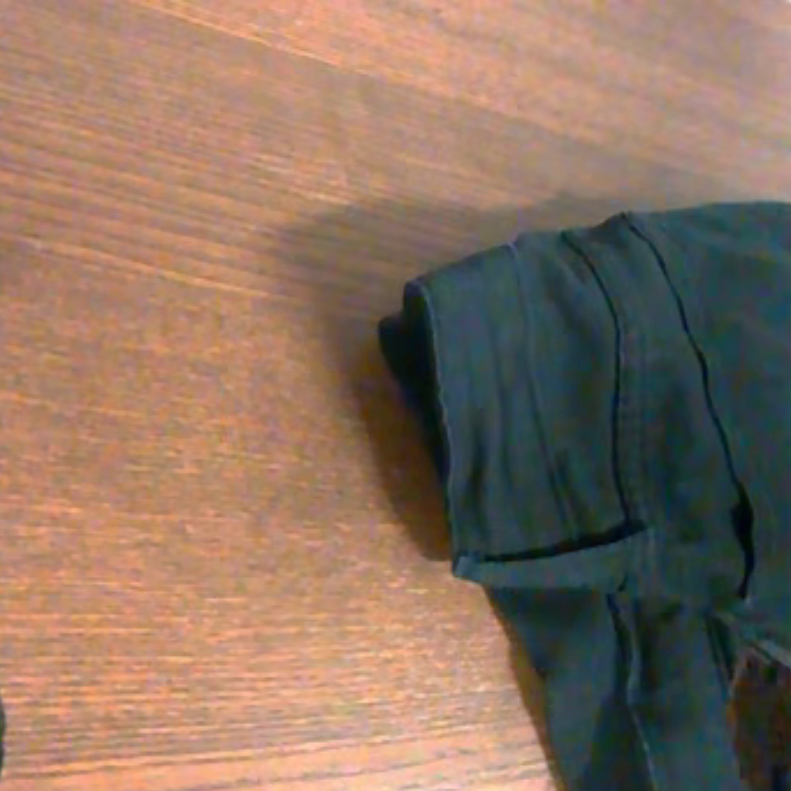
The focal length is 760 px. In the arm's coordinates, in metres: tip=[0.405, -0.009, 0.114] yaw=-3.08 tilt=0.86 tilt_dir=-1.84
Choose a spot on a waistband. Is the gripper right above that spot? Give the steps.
Waistband: pixel (601, 397)
Spot straight below the gripper: (202, 685)
Error right in the picture ≈ 0.129 m
Error up in the picture ≈ 0.097 m
Picture right, in the arm's axes = (cos(yaw), sin(yaw)) = (cos(-3.08), sin(-3.08)) = (-0.998, -0.062)
Picture up, in the arm's axes = (-sin(yaw), cos(yaw)) = (0.062, -0.998)
Move = error right * picture right + error up * picture up = 0.129 * (-0.998, -0.062) + 0.097 * (0.062, -0.998) = (-0.123, -0.105) m
Target = tip + move = (0.405, -0.009) + (-0.123, -0.105) = (0.282, -0.114) m
Distance to move = sqrt((-0.123)^2 + (-0.105)^2) = 0.162 m
Lined up (within 0.02 m)? 0.162 >= 0.02, so no
